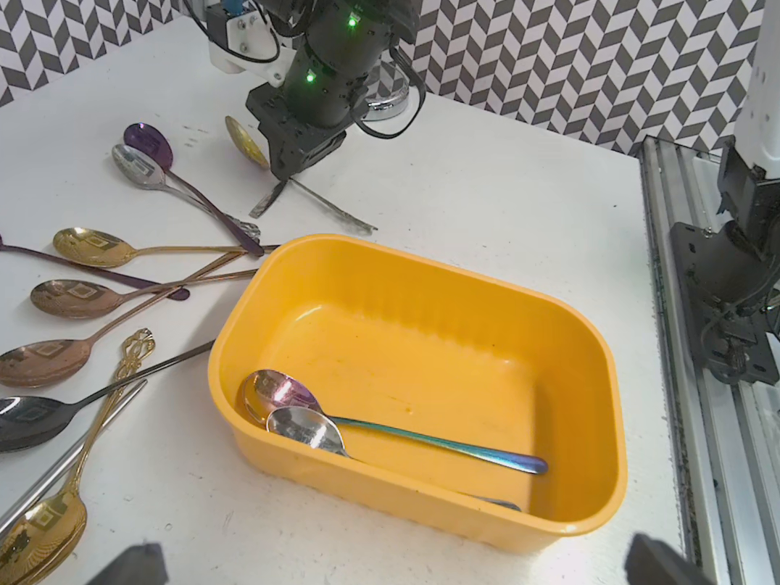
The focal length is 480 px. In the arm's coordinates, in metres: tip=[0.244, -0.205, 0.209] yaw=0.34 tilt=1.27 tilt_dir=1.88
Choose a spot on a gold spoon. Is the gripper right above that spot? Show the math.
Gold spoon: at (41, 540)
Spot straight below the gripper: below the picture
Error right in the picture ~ -0.147 m
Error up in the picture ~ 0.055 m
Picture right, in the arm's axes = (cos(yaw), sin(yaw)) = (cos(0.34), sin(0.34)) = (0.943, 0.333)
Picture up, in the arm's axes = (-sin(yaw), cos(yaw)) = (-0.333, 0.943)
Move = error right * picture right + error up * picture up = -0.147 * (0.943, 0.333) + 0.055 * (-0.333, 0.943) = (-0.157, 0.003) m
Goal = tip + move = (0.244, -0.205) + (-0.157, 0.003) = (0.087, -0.202) m
Length of the move = sqrt((-0.157)**2 + 0.003**2) = 0.157 m
Lined up (within 0.02 m)? 0.157 >= 0.02, so no
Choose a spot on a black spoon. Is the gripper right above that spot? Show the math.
Black spoon: at (12, 422)
Spot straight below the gripper: below the picture
Error right in the picture ~ -0.187 m
Error up in the picture ~ 0.112 m
Picture right, in the arm's axes = (cos(yaw), sin(yaw)) = (cos(0.34), sin(0.34)) = (0.943, 0.333)
Picture up, in the arm's axes = (-sin(yaw), cos(yaw)) = (-0.333, 0.943)
Move = error right * picture right + error up * picture up = -0.187 * (0.943, 0.333) + 0.112 * (-0.333, 0.943) = (-0.214, 0.043) m
Goal = tip + move = (0.244, -0.205) + (-0.214, 0.043) = (0.030, -0.162) m
Length of the move = sqrt((-0.214)**2 + 0.043**2) = 0.218 m
Lined up (within 0.02 m)? 0.218 >= 0.02, so no
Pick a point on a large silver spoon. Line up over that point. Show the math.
Large silver spoon: at (138, 165)
Spot straight below the gripper: below the picture
Error right in the picture ~ -0.197 m
Error up in the picture ~ 0.363 m
Picture right, in the arm's axes = (cos(yaw), sin(yaw)) = (cos(0.34), sin(0.34)) = (0.943, 0.333)
Picture up, in the arm's axes = (-sin(yaw), cos(yaw)) = (-0.333, 0.943)
Move = error right * picture right + error up * picture up = -0.197 * (0.943, 0.333) + 0.363 * (-0.333, 0.943) = (-0.307, 0.277) m
Goal = tip + move = (0.244, -0.205) + (-0.307, 0.277) = (-0.063, 0.072) m
Length of the move = sqrt((-0.307)**2 + 0.277**2) = 0.413 m
Lined up before the move (within 0.02 m)? 0.413 >= 0.02, so no
